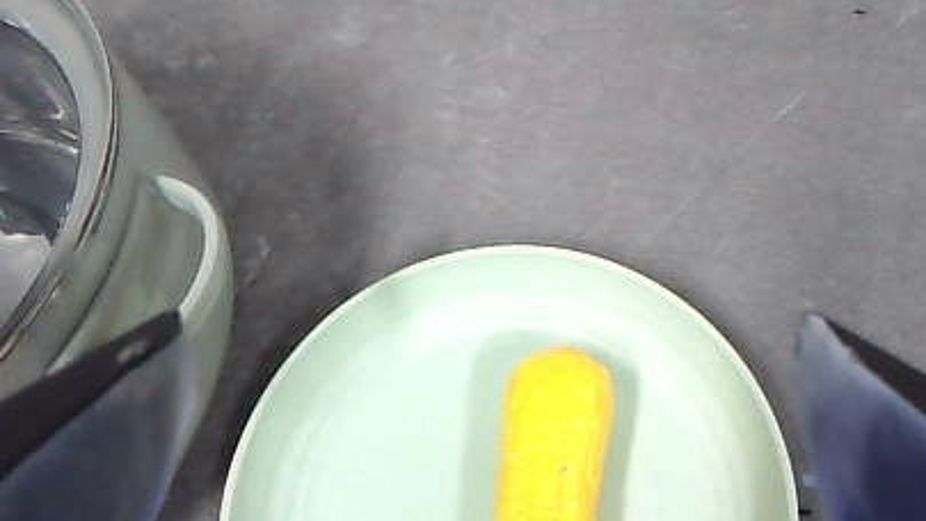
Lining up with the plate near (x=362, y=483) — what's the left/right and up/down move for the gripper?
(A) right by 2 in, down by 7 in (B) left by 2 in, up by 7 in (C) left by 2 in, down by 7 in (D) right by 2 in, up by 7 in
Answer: (C) left by 2 in, down by 7 in
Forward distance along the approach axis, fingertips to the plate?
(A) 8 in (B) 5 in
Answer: (A) 8 in
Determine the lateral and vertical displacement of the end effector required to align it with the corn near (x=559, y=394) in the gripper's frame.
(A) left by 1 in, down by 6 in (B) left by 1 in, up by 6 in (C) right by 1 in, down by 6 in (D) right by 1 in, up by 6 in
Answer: (C) right by 1 in, down by 6 in
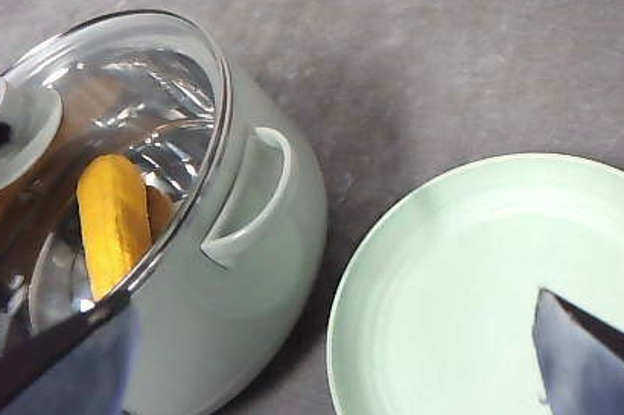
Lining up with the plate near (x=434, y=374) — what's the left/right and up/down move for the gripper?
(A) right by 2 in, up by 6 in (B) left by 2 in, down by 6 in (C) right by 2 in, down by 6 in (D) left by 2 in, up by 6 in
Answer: (C) right by 2 in, down by 6 in
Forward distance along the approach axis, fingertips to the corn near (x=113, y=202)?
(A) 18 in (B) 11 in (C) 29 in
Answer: (B) 11 in
